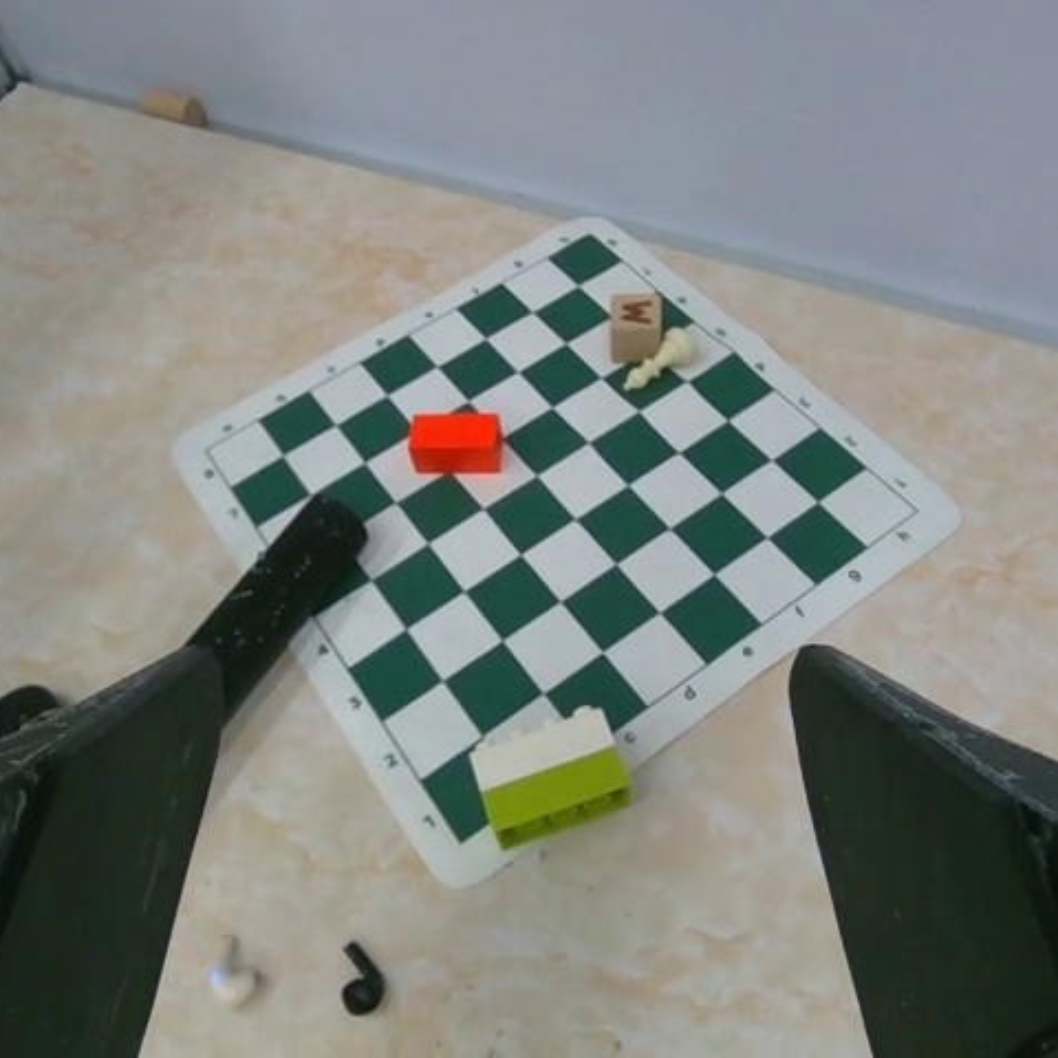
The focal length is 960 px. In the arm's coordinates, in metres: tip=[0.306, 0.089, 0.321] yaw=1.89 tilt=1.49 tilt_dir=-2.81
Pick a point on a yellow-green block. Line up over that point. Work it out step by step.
Yellow-green block: at (567, 794)
Where the gripper would land: (576, 1014)
Error right in the picture ≈ 0.000 m
Error up in the picture ≈ 0.082 m
Picture right, in the arm's axes = (cos(yaw), sin(yaw)) = (cos(1.89), sin(1.89)) = (-0.314, 0.949)
Picture up, in the arm's axes = (-sin(yaw), cos(yaw)) = (-0.949, -0.314)
Move = error right × picture right + error up × picture up = 0.000 × (-0.314, 0.949) + 0.082 × (-0.949, -0.314) = (-0.078, -0.026) m
Target = tip + move = (0.306, 0.089) + (-0.078, -0.026) = (0.228, 0.063) m
Length of the move = √((-0.078)² + (-0.026)²) = 0.082 m
Lined up already (within 0.02 m)? 0.082 ≥ 0.02, so no
